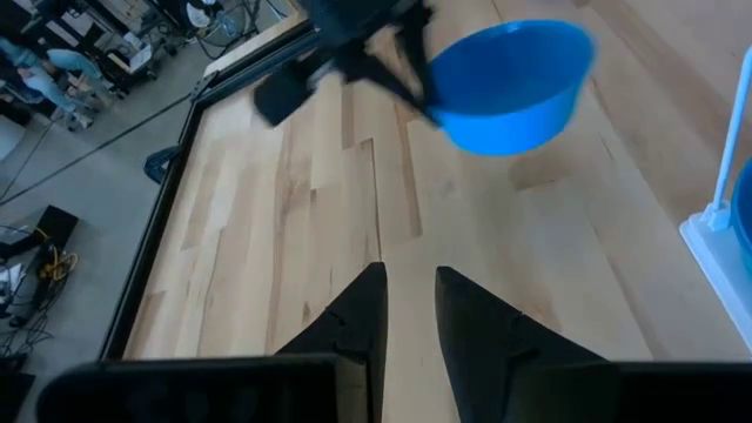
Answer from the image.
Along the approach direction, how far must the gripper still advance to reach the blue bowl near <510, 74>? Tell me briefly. About 21.0 cm, forward only.
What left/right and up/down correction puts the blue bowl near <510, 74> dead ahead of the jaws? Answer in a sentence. The offset is 8.8 cm to the right and 5.7 cm up.
